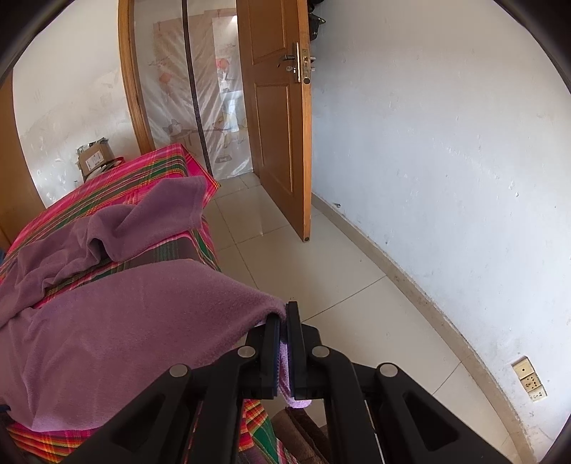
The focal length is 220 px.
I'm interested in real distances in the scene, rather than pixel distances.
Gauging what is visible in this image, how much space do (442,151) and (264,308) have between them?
0.790 metres

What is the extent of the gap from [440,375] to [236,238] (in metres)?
1.302

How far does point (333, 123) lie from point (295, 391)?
1210mm

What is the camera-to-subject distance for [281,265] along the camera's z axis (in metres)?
1.133

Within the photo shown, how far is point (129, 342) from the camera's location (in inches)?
4.99

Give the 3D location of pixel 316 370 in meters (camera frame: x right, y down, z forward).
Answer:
(0.012, 0.043, 0.071)

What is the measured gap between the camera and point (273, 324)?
96 mm

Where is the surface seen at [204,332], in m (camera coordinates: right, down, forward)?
(-0.049, 0.052, 0.125)

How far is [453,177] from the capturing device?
1.781ft

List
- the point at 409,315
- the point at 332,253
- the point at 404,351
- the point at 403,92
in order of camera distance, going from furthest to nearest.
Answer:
the point at 332,253, the point at 409,315, the point at 404,351, the point at 403,92

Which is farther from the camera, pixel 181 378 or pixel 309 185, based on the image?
pixel 309 185

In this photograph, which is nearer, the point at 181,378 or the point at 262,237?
the point at 181,378

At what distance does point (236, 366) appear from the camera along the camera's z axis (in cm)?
6.8

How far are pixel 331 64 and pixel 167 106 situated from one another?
120.8 centimetres

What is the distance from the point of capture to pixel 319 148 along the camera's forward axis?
3.950 feet

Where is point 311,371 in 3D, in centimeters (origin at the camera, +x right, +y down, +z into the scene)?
(1.0, 4.3, 7.0)

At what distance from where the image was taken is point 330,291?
995 millimetres

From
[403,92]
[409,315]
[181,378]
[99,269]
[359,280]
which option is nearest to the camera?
[181,378]

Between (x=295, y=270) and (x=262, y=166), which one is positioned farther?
(x=262, y=166)

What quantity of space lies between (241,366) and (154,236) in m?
0.216

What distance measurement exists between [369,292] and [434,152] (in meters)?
0.680

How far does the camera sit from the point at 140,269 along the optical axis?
0.186 meters

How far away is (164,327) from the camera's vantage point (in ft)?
0.443
